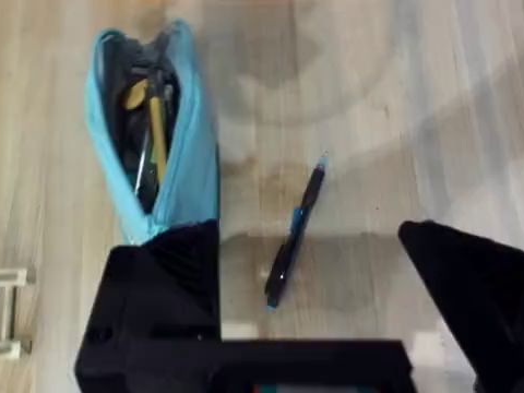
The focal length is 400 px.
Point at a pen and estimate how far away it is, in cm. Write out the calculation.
Pixel: (295, 236)
Edge pixels: (268, 305), (323, 156)
Span in pixels = √((323 - 268)² + (305 - 156)²) = 159 px
Actual span ≈ 14.3 cm
Depth = focal length × actual span / span in pixels = 400 × 14.3 / 159 = 36.0 cm
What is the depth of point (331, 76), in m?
0.379
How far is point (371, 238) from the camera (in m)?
0.342
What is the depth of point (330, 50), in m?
0.384
